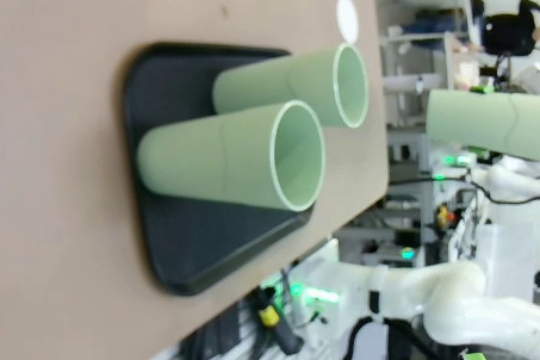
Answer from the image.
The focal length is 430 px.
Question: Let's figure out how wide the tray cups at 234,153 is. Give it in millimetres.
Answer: 74 mm

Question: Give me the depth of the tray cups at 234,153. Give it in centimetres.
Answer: 31.9 cm

